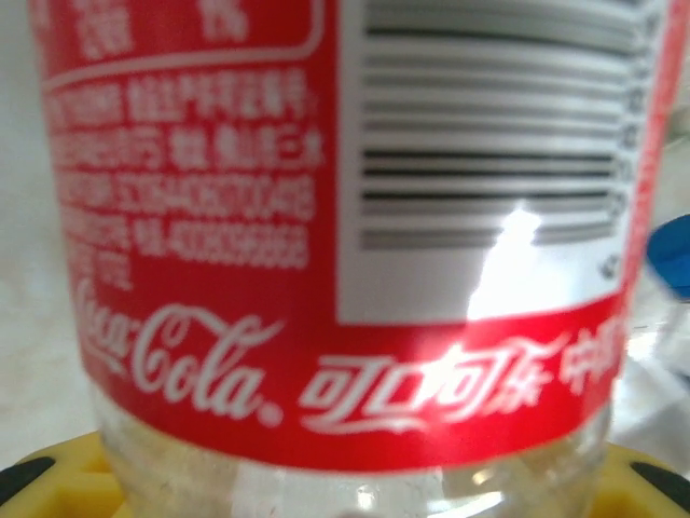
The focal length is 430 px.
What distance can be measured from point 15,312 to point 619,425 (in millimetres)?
274

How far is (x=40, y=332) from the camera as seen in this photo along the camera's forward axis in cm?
17.5

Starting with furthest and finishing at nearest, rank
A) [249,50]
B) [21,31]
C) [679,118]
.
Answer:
[679,118], [21,31], [249,50]

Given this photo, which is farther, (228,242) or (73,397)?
(73,397)

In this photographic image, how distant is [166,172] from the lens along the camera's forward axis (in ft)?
0.151

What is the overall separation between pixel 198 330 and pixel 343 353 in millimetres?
17

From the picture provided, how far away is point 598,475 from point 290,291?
55 millimetres

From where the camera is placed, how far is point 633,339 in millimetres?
196

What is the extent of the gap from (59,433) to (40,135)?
124mm

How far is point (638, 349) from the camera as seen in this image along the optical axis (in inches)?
7.74

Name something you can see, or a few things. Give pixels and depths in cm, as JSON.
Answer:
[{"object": "red Coca-Cola label", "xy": [325, 271], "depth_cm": 4.4}]

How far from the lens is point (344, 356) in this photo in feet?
0.148

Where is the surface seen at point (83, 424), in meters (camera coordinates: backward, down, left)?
(-0.179, 0.069, 0.108)

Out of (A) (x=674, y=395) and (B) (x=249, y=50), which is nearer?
(B) (x=249, y=50)

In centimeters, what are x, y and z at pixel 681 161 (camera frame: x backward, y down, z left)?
(-19.3, -4.7, -15.8)

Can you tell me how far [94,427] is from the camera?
0.588 feet

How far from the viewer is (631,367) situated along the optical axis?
197 mm

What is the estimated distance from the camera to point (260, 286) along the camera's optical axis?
0.045 m
